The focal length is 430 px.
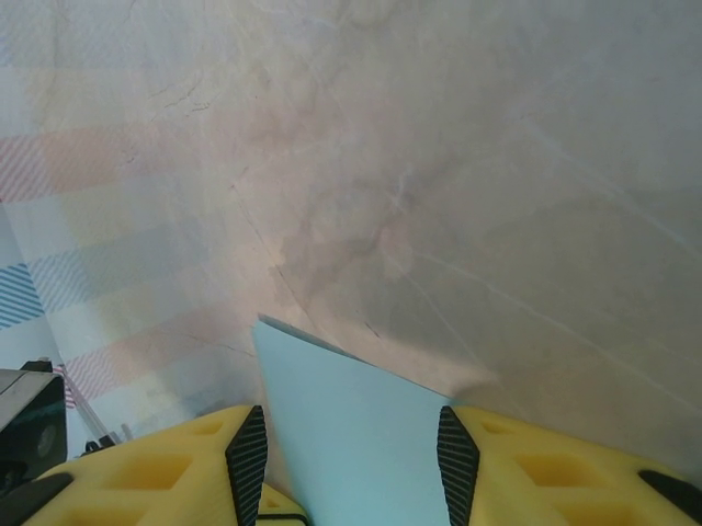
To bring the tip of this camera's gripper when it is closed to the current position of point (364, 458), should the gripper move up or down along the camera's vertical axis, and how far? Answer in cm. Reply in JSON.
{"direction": "down", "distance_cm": 2.0}

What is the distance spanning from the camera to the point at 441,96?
7.0 centimetres

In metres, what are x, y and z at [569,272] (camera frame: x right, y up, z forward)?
(0.034, -0.001, 0.064)

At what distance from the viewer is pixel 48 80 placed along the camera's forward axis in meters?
0.227

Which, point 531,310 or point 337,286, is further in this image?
point 337,286

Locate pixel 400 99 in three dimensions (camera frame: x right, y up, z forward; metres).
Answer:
(0.010, 0.029, 0.076)

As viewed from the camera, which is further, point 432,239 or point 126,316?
point 126,316

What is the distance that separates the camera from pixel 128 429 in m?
0.407

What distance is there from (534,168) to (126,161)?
172mm

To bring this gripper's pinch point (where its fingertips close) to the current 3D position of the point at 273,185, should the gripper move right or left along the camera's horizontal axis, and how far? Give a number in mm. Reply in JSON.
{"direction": "left", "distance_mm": 20}

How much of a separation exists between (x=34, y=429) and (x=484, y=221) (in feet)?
0.495

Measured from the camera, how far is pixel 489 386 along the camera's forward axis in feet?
0.270

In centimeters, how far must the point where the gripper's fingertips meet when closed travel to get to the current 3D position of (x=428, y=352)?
2.3

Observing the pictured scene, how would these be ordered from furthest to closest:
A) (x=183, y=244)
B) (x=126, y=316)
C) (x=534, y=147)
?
(x=126, y=316) → (x=183, y=244) → (x=534, y=147)

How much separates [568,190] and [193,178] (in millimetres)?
117

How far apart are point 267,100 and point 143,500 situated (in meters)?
0.085

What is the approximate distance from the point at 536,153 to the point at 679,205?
1.9cm

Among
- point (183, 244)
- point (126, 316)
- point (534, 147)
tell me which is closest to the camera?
point (534, 147)

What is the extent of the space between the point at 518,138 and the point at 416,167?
0.064 feet

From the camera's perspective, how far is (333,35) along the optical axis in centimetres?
8.2

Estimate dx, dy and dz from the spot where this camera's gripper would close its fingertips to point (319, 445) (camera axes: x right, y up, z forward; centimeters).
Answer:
(-1.0, -2.4, 4.7)

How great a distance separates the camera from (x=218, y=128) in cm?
12.2

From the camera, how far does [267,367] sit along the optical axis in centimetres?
14.9

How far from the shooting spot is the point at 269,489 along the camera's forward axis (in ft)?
0.567

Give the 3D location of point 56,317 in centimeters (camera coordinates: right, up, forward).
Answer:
(-35.9, -6.5, 53.0)

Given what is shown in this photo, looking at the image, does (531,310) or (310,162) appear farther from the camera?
(310,162)

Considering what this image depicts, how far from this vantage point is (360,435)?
4.73 inches
